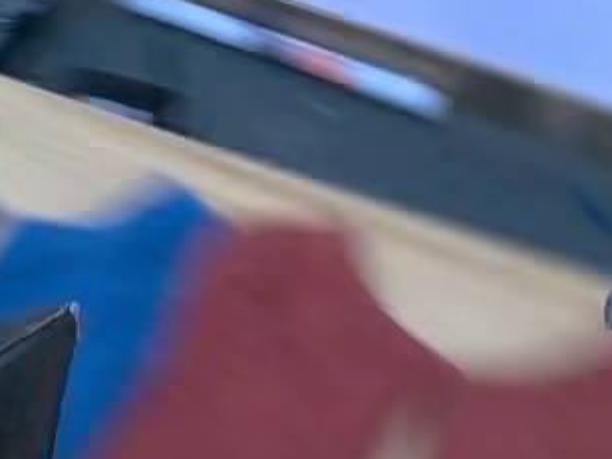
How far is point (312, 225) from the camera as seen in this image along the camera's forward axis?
0.294 metres

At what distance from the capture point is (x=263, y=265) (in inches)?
11.17

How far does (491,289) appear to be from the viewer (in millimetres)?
274

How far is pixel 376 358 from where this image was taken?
0.850 ft

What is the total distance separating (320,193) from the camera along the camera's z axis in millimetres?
306

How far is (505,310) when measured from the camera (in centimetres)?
26.9

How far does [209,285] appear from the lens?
0.280 metres

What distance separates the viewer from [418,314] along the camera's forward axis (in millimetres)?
269

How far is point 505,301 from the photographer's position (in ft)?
0.889
